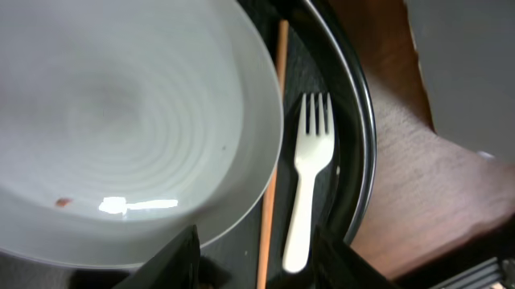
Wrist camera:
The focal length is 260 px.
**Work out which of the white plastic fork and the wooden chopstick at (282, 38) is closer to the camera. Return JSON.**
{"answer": "wooden chopstick"}

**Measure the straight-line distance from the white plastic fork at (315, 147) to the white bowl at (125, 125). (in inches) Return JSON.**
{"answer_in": 5}

